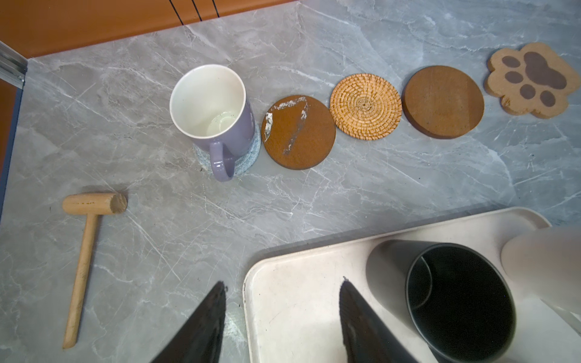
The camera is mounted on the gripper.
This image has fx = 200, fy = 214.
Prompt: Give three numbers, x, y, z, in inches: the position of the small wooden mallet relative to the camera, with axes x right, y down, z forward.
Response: (-10.0, 1.3, 10.8)

